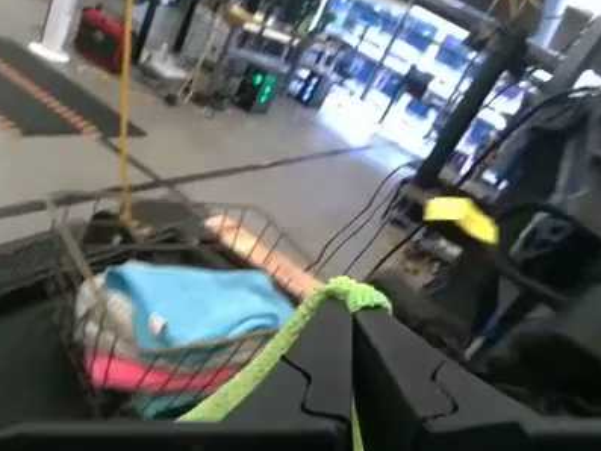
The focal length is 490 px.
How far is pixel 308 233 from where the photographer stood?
3149 millimetres

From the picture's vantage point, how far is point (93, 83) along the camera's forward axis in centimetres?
368.5

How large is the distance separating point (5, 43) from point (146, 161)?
1612mm

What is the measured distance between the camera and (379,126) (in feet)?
17.563

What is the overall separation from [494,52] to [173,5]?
3.844 m

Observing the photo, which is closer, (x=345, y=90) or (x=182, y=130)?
(x=182, y=130)

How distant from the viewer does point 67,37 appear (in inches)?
153.44

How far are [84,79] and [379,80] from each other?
2.952 meters

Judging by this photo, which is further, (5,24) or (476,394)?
(5,24)

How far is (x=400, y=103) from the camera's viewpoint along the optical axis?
5.224 m

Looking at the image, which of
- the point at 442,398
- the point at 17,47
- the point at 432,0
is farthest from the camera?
the point at 432,0

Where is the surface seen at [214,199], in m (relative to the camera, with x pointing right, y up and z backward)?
(-0.514, 0.156, -2.937)

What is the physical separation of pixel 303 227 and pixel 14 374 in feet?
9.171

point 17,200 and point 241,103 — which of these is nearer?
point 17,200

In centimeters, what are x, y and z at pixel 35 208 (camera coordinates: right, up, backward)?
(-115.4, 7.5, -213.8)

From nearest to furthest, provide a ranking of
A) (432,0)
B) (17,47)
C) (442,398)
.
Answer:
(442,398)
(17,47)
(432,0)

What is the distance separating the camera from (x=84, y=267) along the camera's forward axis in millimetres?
422

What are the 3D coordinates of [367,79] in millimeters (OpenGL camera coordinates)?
(718, 1571, -5309)

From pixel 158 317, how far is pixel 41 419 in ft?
0.403

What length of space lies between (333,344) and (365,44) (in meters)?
5.553

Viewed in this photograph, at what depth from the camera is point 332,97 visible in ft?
18.014

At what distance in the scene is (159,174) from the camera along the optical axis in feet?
9.733

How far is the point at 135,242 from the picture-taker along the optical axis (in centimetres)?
65.6
